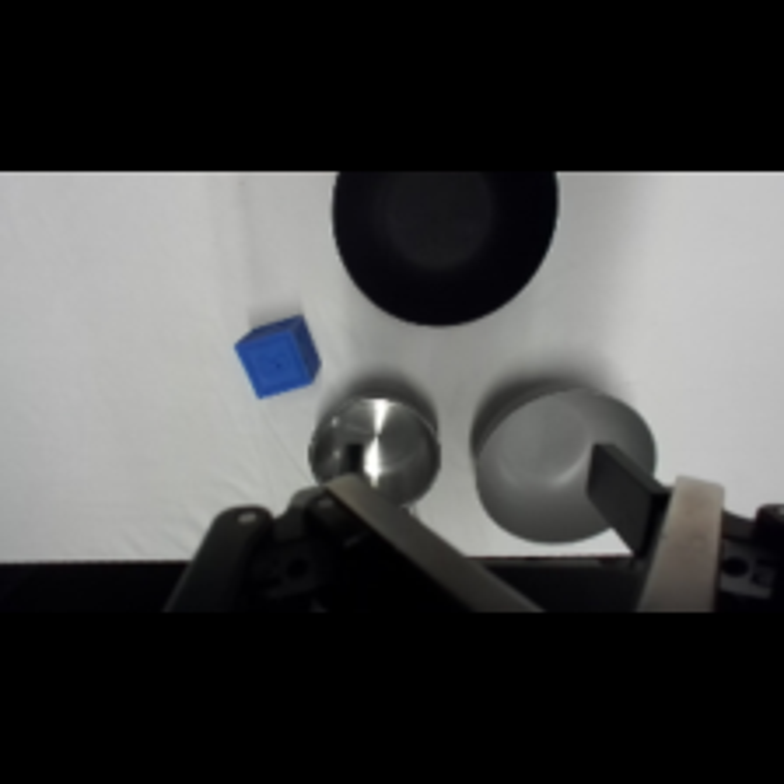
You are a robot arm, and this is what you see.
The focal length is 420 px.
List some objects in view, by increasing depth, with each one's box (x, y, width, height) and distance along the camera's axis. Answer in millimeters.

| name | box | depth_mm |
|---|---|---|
| blue cube | [234, 318, 88, 81] | 390 |
| black bowl | [332, 172, 228, 154] | 395 |
| gray bowl | [312, 399, 129, 109] | 476 |
| gray bowl | [476, 388, 182, 158] | 481 |

